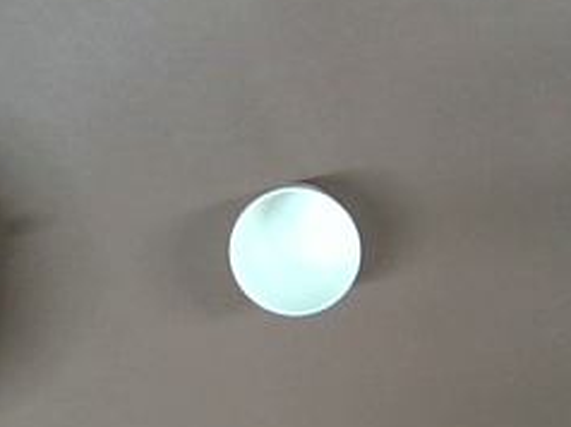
[request] Teleop here, how wide is the cup so I can set the jaws, in cm?
[reply] 7.7 centimetres
